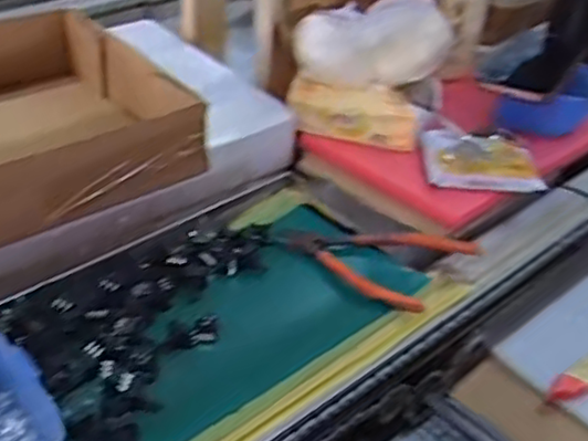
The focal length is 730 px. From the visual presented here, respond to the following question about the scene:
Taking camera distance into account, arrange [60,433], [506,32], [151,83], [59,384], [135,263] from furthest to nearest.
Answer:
[506,32], [151,83], [135,263], [59,384], [60,433]

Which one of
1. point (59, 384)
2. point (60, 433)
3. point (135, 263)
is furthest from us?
point (135, 263)

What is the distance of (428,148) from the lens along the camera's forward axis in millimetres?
721

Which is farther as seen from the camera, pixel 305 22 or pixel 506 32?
pixel 506 32

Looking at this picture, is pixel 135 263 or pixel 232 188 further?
pixel 232 188

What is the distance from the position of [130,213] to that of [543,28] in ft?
1.742

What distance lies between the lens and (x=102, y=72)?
2.297 ft

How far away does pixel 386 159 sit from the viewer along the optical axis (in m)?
0.719

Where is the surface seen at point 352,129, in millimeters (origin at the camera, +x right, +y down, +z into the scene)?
(56, -90, 732)

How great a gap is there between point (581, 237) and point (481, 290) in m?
0.156

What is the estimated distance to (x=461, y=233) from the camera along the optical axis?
25.70 inches

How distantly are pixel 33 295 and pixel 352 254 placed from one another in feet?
0.851

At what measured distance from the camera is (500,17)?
961 mm

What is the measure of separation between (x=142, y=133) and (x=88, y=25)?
19.1 cm

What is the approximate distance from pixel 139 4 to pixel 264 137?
1.936ft

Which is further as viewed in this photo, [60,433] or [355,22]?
[355,22]

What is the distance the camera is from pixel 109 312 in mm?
544

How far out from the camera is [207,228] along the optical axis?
639 millimetres

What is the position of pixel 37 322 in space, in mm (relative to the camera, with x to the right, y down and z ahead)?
(-186, 74, 515)

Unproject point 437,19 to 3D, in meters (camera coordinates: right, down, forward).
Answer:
(0.132, -0.187, 0.693)

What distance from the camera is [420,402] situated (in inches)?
23.76

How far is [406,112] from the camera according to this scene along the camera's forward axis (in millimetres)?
715

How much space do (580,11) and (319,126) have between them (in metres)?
0.360
